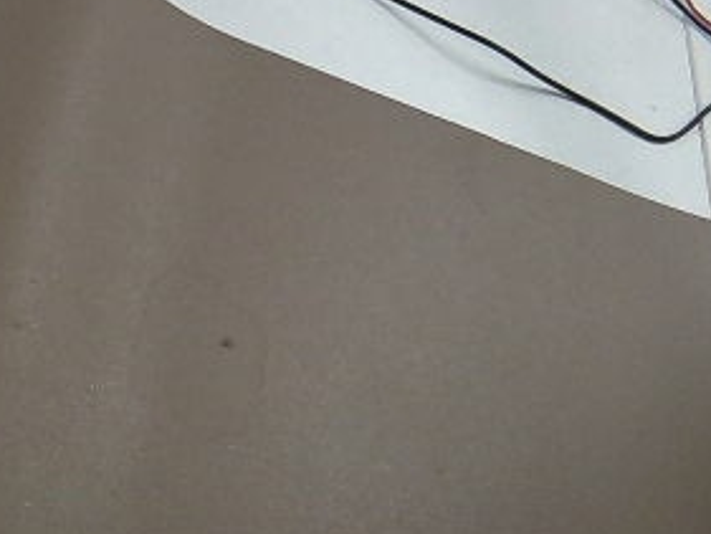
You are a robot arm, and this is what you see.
| the point at (643, 21) z distance from camera | 70.5cm |
| sensor-to-point at (525, 358) distance | 38.2cm |
| the point at (365, 474)–the point at (525, 358) distance | 7.6cm |
| the point at (643, 21) to the point at (115, 77) straight line | 42.8cm |
| the point at (115, 77) depth value | 36.1cm |
| nearest to cam (the point at (365, 474)|the point at (692, 492)) | the point at (365, 474) |
| viewer distance to the point at (545, 406) | 37.6cm |
